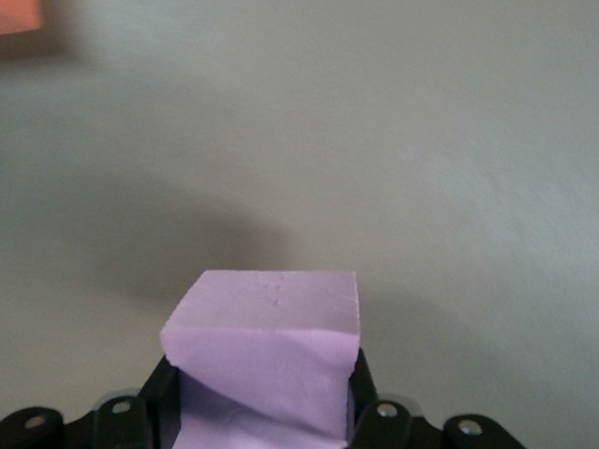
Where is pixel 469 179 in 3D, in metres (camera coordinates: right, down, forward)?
(0.097, -0.026, 0.255)

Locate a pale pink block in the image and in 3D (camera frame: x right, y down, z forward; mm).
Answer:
(268,330), at (-9, 32, 136)

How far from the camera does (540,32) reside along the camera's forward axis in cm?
24.0

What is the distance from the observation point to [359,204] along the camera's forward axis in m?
0.26

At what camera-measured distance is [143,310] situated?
279 mm

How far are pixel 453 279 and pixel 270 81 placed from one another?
15.7 centimetres

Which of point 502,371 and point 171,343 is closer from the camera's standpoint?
point 171,343

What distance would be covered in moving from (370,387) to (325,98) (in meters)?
0.17

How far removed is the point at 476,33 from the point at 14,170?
0.923ft

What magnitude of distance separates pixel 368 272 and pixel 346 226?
3.1 centimetres

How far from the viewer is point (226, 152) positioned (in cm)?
25.9

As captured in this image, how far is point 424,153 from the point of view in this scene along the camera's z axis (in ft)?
0.83

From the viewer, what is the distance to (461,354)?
273 mm

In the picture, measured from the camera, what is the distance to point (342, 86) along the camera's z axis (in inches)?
9.84

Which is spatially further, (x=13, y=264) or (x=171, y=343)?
(x=13, y=264)

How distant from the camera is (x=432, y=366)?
27.6 centimetres

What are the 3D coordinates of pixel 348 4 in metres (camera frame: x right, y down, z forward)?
(0.027, -0.122, 0.242)

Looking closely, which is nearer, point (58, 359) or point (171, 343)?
point (171, 343)
